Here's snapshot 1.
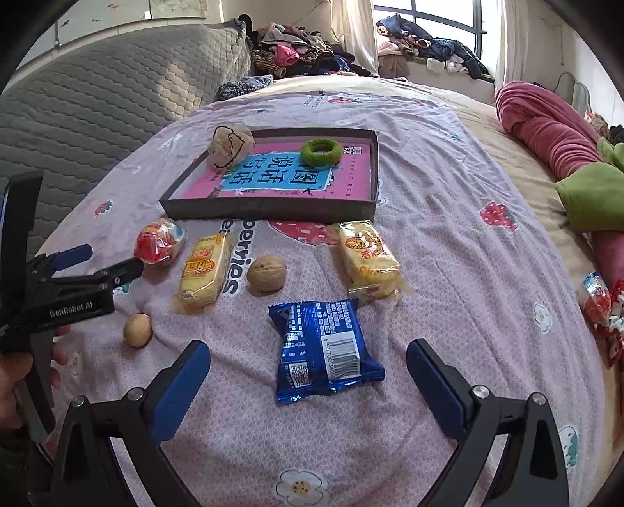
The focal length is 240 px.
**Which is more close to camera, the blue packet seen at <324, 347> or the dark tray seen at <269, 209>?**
blue packet

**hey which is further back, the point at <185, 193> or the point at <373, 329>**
point at <185, 193>

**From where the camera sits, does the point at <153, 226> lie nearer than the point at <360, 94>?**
yep

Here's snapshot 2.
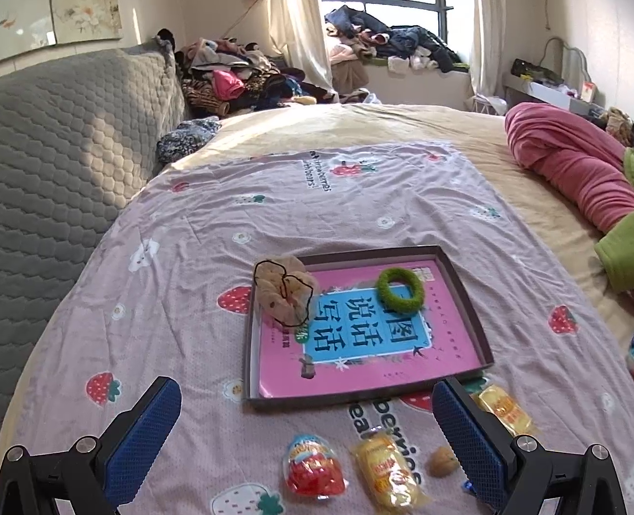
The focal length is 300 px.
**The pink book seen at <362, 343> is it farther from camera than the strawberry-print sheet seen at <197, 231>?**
nope

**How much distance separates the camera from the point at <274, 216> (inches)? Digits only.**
23.7

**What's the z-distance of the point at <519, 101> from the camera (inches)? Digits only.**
85.4

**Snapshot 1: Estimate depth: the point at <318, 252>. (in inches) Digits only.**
9.2

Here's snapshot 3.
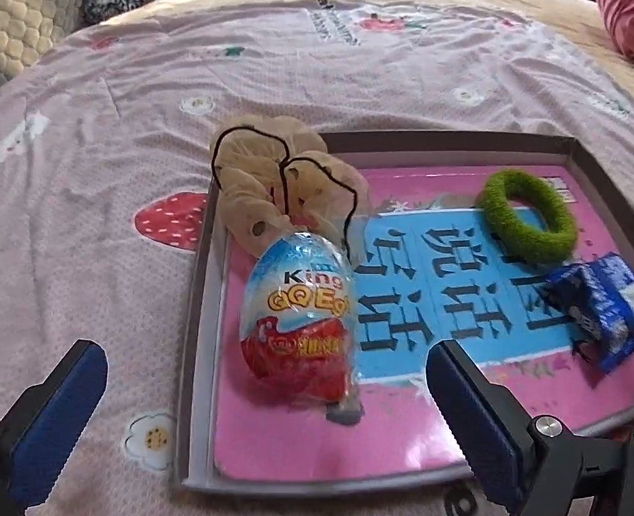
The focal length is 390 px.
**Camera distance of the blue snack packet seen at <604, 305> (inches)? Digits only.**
7.2

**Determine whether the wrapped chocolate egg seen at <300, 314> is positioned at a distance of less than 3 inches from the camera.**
nope

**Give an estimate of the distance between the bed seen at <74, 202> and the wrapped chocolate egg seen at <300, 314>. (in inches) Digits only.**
8.9

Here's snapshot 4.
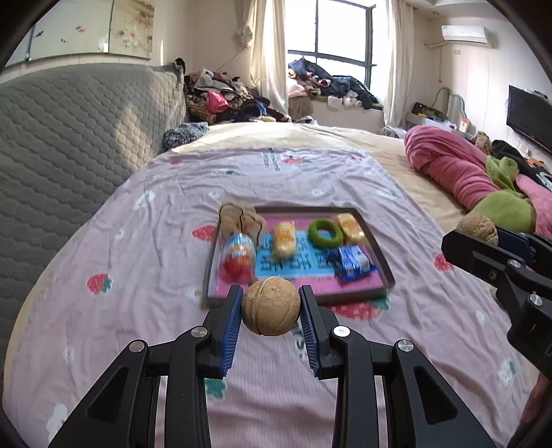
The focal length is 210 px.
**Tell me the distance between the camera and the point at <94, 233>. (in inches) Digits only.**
15.6

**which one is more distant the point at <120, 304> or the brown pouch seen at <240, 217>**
brown pouch seen at <240, 217>

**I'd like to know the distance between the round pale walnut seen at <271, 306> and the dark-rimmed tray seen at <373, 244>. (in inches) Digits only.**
13.7

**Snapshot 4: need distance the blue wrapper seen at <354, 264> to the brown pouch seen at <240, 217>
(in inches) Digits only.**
8.9

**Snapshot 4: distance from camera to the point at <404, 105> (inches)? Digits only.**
85.5

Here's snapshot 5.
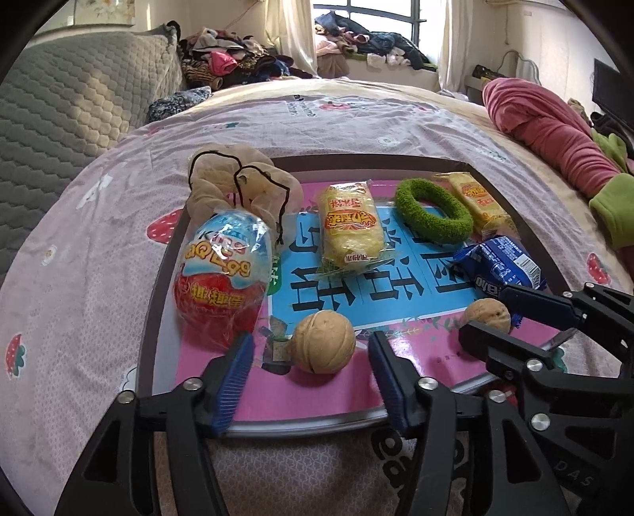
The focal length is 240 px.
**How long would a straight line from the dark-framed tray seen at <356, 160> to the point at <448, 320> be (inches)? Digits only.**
7.1

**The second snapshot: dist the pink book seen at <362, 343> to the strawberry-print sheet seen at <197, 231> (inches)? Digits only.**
16.2

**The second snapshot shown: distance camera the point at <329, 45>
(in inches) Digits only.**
81.8

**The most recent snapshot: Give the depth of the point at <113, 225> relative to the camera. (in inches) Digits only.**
8.4

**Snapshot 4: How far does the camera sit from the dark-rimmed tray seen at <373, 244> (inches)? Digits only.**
15.2

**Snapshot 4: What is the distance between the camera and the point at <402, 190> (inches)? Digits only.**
23.7

